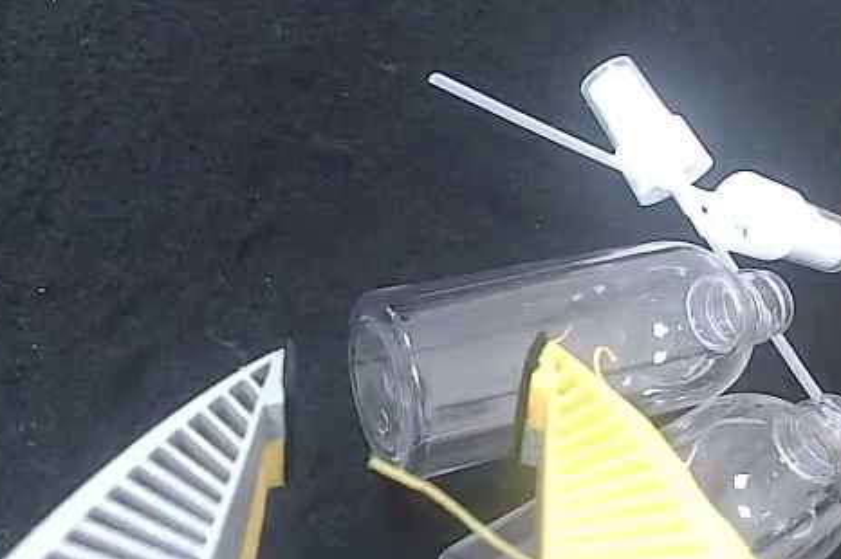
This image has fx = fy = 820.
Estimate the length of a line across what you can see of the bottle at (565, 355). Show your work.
Physical size ≈ 11.0 cm
Endpoints: (354, 391), (790, 317)
Size in the image = sqrt((790 - 354)^2 + (391 - 317)^2) = 442 px
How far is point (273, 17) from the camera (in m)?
0.241
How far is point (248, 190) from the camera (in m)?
0.213
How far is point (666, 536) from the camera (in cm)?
9.6
